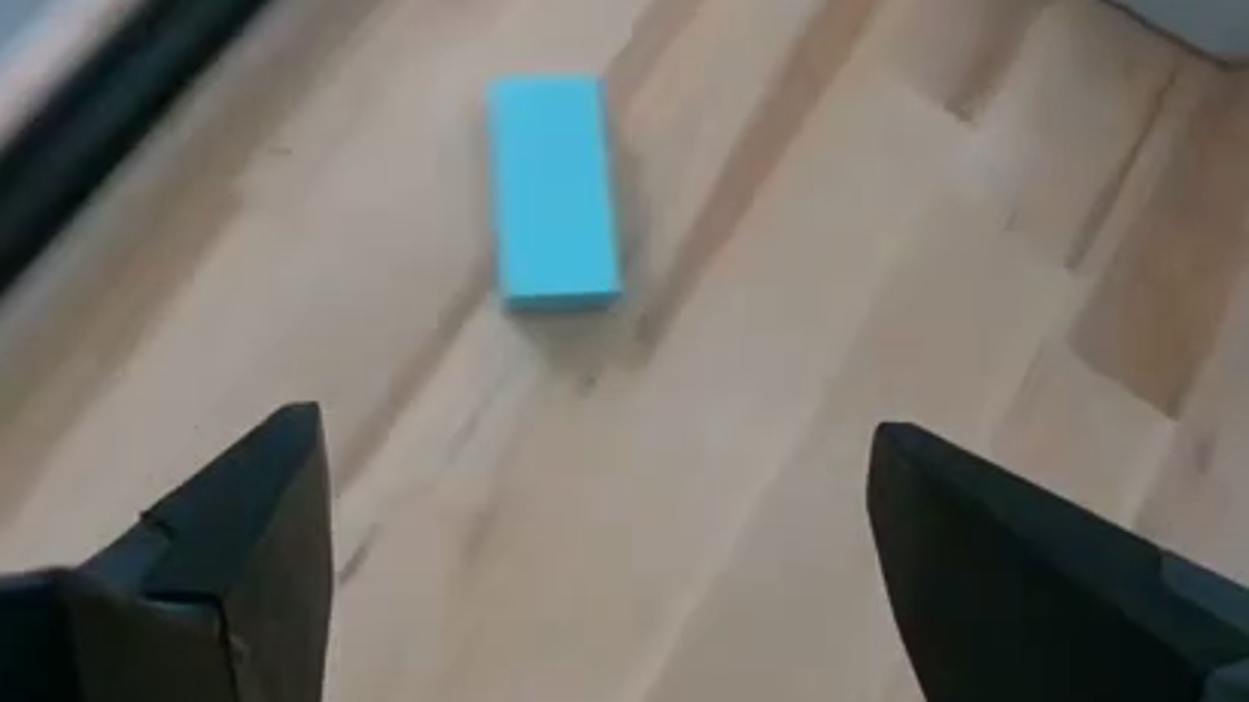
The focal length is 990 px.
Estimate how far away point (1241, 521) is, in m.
0.267
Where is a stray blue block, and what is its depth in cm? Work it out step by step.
Location: (554, 202)
Opposite edges: (542, 77), (561, 307)
Apparent size = sqrt((561 - 542)^2 + (307 - 77)^2) = 231 px
Physical size ≈ 6.2 cm
Distance from the camera = focal length * physical size / apparent size = 990 * 6.2 / 231 = 26.6 cm
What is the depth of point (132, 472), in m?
0.230
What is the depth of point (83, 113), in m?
0.244
